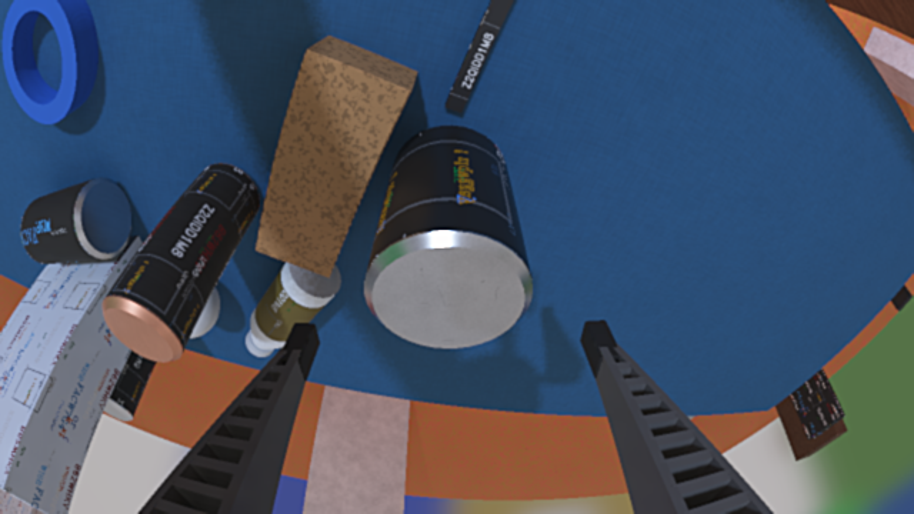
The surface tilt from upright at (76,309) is 0 degrees.
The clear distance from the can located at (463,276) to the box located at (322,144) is 1.1 centimetres.
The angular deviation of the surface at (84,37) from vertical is 0 degrees.
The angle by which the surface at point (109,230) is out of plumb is 0 degrees.
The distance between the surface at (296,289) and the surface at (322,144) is 11.4 centimetres.
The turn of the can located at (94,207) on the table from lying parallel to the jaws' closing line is 4 degrees.
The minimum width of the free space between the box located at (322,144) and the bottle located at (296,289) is 1.2 centimetres.
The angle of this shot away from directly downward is 42 degrees.
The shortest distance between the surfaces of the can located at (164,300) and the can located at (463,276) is 9.8 centimetres.
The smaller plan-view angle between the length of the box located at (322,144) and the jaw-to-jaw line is 63 degrees.
